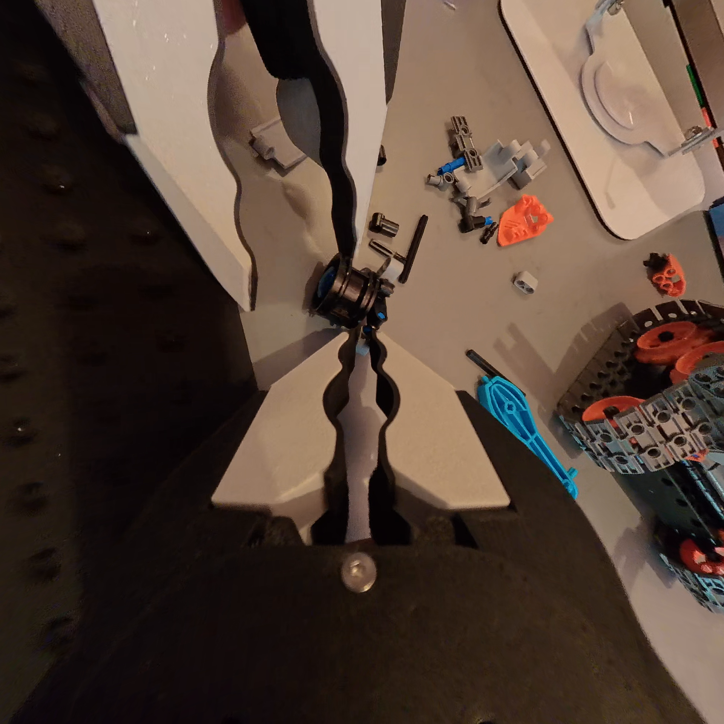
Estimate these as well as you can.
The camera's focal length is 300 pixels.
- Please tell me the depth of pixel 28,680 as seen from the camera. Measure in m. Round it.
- approximately 0.09 meters
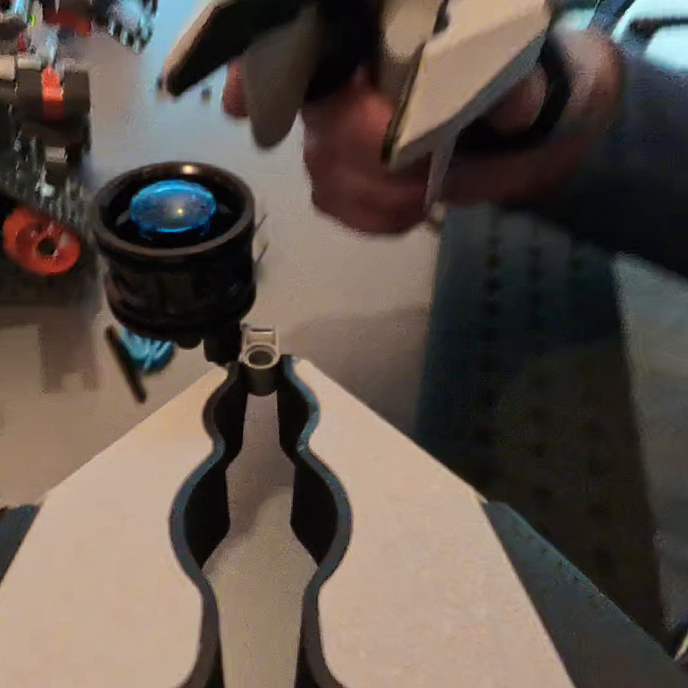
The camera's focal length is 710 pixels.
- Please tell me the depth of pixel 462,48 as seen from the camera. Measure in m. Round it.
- approximately 0.17 meters
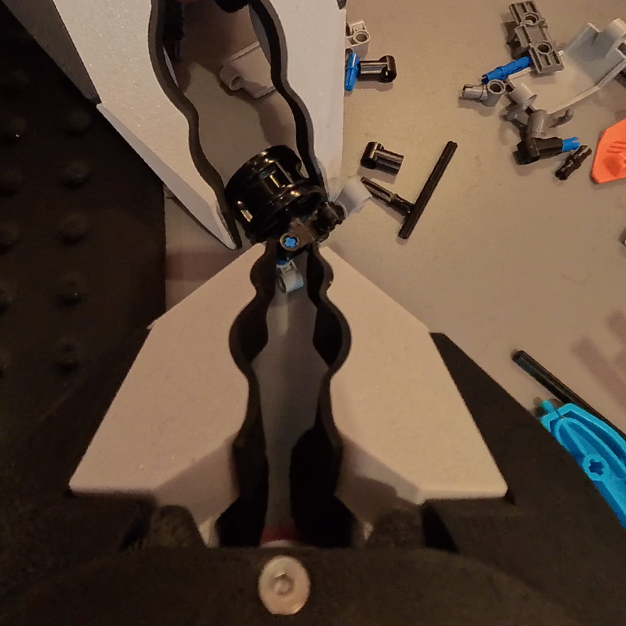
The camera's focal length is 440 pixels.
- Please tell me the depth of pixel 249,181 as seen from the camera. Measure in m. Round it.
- approximately 0.14 meters
